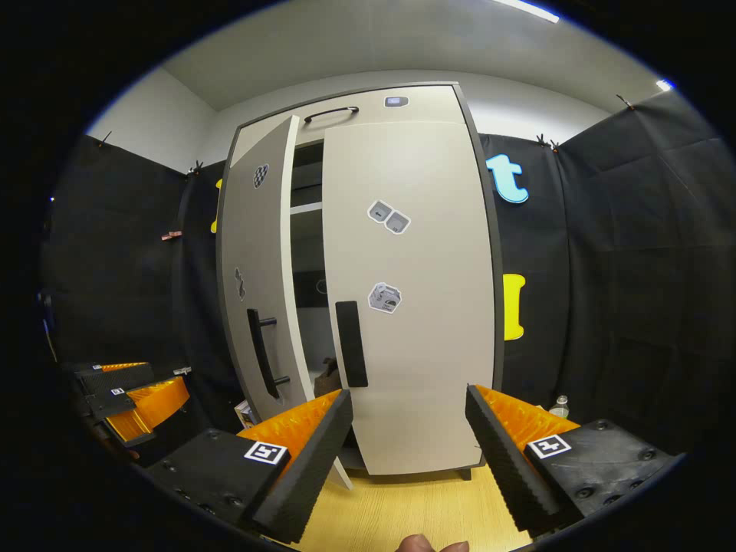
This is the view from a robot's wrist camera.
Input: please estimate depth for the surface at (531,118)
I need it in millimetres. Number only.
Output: 908
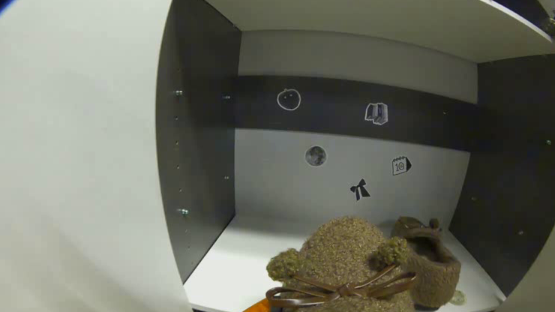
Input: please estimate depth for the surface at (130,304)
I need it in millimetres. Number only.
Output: 139
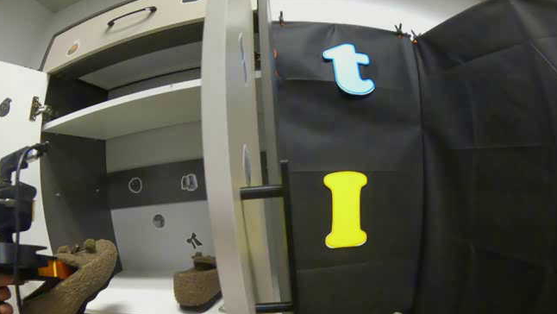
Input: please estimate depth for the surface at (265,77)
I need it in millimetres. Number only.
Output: 416
